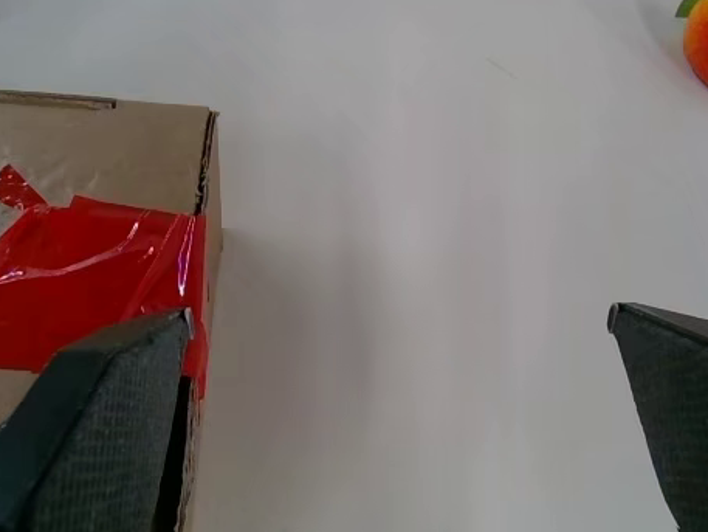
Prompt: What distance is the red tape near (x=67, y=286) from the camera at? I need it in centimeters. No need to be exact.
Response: 14 cm

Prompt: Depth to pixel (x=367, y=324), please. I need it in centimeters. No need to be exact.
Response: 22 cm

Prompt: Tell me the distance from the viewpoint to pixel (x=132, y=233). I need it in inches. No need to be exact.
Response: 6 in

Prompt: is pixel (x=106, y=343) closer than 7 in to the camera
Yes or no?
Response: yes

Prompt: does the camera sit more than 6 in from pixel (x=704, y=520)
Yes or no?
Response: no

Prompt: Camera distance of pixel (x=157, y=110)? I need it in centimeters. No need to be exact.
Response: 18 cm

